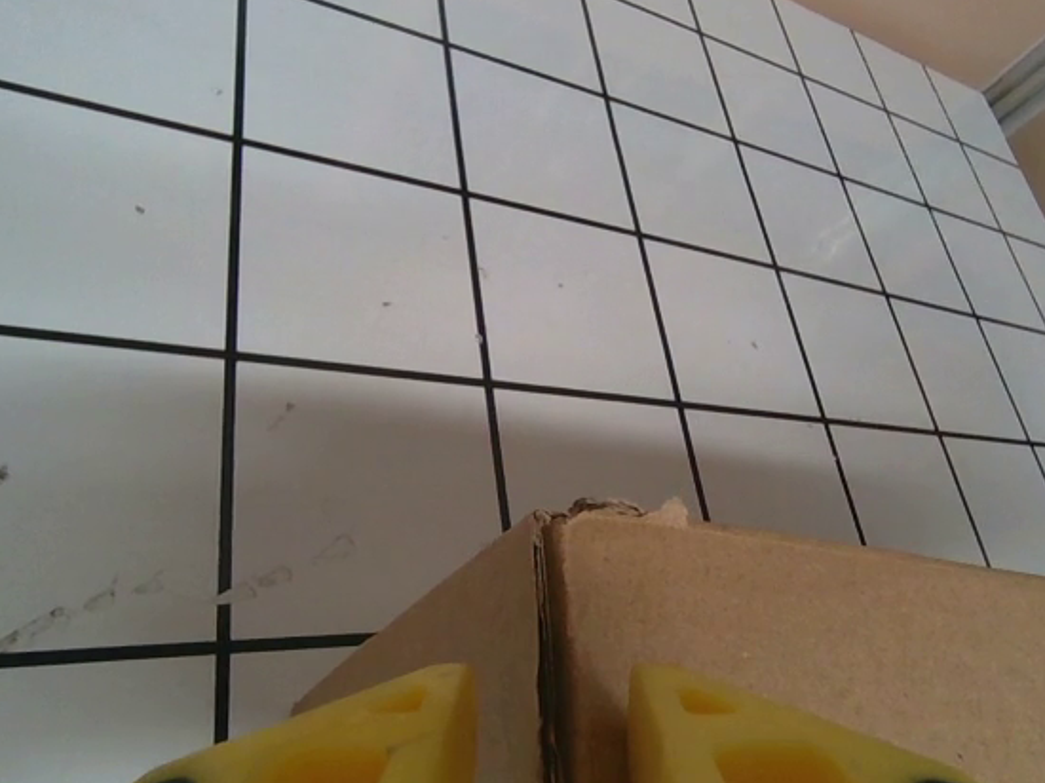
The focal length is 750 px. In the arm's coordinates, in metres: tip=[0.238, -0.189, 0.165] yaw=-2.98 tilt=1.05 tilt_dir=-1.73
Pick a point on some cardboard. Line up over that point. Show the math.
Cardboard: pixel (1006, 675)
Where the gripper would land: (551, 701)
Gap right in the image: about 0.090 m
Gap up in the image: about 0.011 m
Image right, in the arm's axes = (cos(yaw), sin(yaw)) = (cos(-2.98), sin(-2.98)) = (-0.987, -0.161)
Image up, in the arm's axes = (-sin(yaw), cos(yaw)) = (0.161, -0.987)
Move = gap right * image right + gap up * image up = 0.090 * (-0.987, -0.161) + 0.011 * (0.161, -0.987) = (-0.087, -0.025) m
Target = tip + move = (0.238, -0.189) + (-0.087, -0.025) = (0.151, -0.214) m
Distance to move = sqrt((-0.087)^2 + (-0.025)^2) = 0.091 m
Lined up before moving (within 0.02 m)? 0.091 >= 0.02, so no
